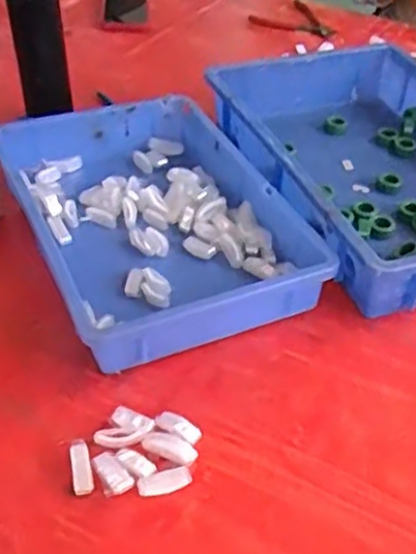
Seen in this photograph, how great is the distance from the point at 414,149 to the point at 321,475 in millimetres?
520

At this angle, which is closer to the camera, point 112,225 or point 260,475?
point 260,475

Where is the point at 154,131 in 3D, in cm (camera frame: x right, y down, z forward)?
(-6.5, -17.9, 87.1)

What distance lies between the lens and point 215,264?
709 mm

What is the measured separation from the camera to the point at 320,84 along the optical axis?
969mm

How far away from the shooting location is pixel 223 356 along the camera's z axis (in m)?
0.616

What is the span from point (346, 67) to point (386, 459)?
0.636 metres

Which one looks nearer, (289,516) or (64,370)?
(289,516)

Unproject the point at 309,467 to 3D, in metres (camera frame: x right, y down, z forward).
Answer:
(0.081, 0.152, 0.526)

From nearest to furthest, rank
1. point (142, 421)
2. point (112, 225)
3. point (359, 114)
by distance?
point (142, 421) < point (112, 225) < point (359, 114)

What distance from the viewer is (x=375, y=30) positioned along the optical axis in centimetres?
121.8

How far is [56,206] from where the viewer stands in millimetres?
757

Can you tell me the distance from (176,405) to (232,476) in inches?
3.33

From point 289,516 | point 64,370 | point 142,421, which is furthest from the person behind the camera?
point 64,370

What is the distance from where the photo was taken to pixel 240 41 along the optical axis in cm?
118.0

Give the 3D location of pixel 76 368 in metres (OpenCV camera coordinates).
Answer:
(-0.116, 0.082, 0.603)

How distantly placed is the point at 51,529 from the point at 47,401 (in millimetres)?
122

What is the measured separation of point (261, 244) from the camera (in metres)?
0.703

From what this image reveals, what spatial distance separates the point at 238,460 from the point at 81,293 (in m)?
0.231

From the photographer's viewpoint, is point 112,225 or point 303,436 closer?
point 303,436

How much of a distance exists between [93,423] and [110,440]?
33 millimetres

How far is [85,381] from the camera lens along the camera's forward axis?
587mm

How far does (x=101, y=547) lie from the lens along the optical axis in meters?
0.472
